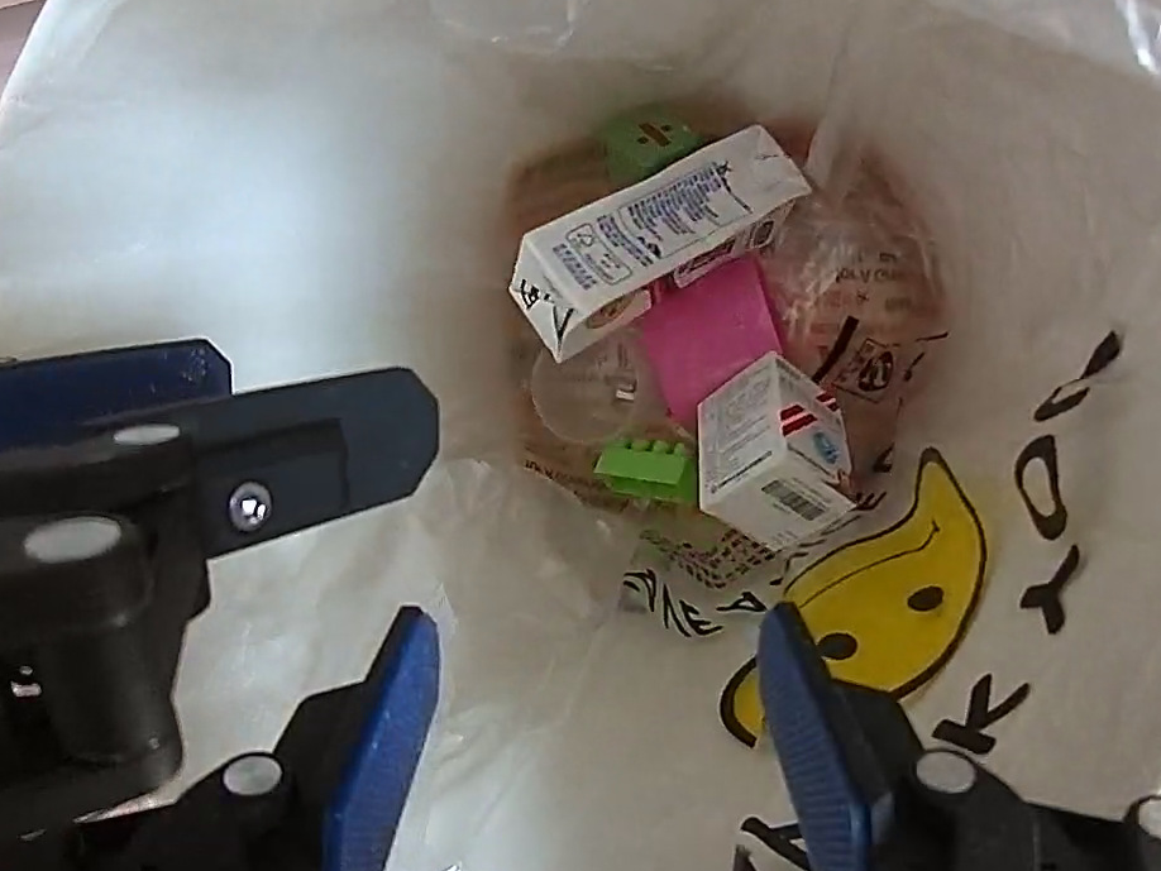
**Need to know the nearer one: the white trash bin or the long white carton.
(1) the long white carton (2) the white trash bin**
2

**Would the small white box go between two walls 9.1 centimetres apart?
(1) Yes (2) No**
1

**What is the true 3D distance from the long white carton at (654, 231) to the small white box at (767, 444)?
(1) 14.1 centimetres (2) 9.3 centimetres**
2

